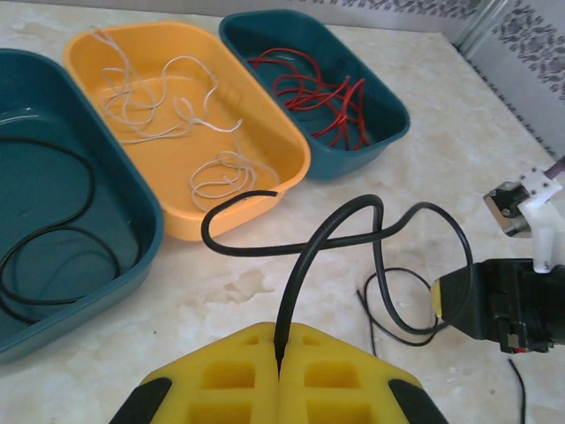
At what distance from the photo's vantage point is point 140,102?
1.280ft

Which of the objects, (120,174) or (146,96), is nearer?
(120,174)

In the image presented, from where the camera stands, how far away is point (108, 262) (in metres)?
0.286

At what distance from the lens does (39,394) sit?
0.233 meters

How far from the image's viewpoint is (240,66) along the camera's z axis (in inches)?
14.74

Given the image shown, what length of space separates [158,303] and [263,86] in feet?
0.785

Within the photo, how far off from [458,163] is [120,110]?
45.7 centimetres

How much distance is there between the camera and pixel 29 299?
0.257 metres

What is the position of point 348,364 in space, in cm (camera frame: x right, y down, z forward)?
(1.5, 3.0, 7.0)

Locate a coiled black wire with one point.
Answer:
(92, 184)

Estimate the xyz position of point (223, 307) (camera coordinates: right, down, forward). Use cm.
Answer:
(-4.6, 8.0, 29.9)

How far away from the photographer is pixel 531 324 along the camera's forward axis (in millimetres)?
239

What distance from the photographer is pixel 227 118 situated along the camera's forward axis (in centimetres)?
41.1

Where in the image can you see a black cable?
(353, 208)

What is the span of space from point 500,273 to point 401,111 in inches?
9.48

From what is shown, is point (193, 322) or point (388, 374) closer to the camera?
point (388, 374)

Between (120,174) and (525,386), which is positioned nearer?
(120,174)

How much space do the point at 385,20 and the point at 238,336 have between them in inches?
28.72

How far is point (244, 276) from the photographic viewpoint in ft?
1.049

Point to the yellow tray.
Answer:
(169, 169)
